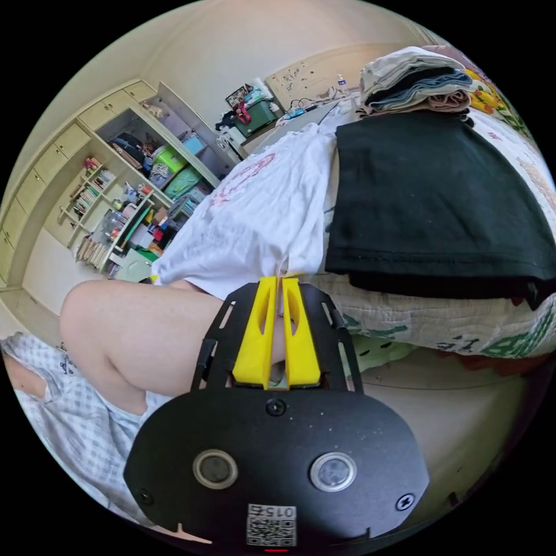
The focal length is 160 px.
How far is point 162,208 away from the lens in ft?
8.000

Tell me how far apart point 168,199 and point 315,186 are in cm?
334.7

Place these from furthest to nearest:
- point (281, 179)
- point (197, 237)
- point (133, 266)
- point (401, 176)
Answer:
point (133, 266) > point (197, 237) > point (281, 179) > point (401, 176)

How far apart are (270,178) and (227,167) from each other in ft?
13.580

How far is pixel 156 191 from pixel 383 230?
355.2 cm

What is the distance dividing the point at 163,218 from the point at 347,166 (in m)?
3.374

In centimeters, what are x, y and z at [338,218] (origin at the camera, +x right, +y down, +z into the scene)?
(8.4, -9.4, 21.4)

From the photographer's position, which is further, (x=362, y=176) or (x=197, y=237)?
(x=197, y=237)

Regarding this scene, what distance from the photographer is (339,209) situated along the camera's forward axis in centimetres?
21.8

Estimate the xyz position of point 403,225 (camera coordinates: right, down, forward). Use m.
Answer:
(0.145, -0.070, 0.153)

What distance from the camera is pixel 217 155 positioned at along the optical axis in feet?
10.158

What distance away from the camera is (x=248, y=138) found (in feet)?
7.125

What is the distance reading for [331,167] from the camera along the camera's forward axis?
0.960 ft

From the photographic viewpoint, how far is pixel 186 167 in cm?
261.1

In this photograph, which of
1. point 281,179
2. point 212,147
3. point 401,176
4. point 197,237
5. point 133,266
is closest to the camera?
point 401,176

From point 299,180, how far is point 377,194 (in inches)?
7.52

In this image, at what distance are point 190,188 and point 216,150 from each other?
1174 mm

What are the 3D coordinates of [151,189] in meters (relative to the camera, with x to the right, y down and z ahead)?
(-2.343, -1.735, 2.173)

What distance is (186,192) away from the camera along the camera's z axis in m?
2.758

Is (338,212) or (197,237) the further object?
(197,237)

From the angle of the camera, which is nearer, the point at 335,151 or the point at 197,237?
the point at 335,151

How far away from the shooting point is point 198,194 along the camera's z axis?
3.016 metres

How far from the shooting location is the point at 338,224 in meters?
0.210
